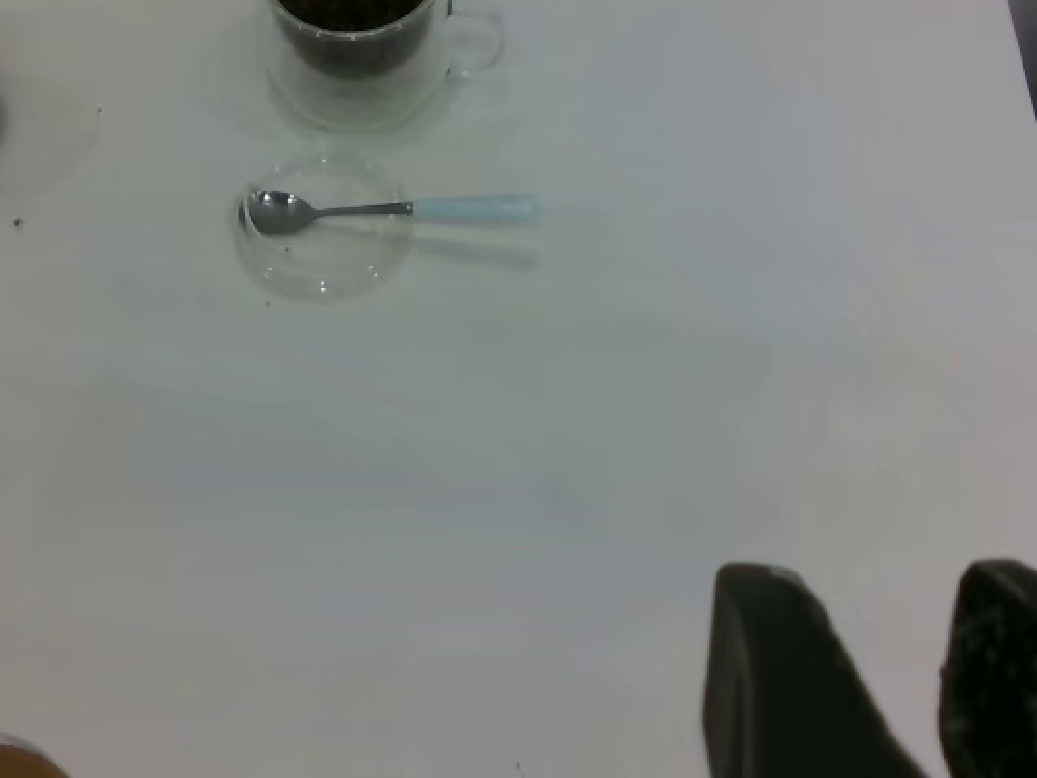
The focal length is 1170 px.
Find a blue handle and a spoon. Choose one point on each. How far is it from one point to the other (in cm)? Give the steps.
Blue handle: at (472, 209), depth ≈ 58.0 cm
Spoon: at (279, 213), depth ≈ 57.7 cm
Offset across the image ≈ 9.5 cm
Depth offset = 58.0 − 57.7 = 0.3 cm
Distance = √(offset across the image² + depth offset²) = √(9.5² + 0.3²) = 9.5 cm
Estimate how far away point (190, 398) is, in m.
0.524
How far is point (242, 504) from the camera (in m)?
0.499
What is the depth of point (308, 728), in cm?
45.2
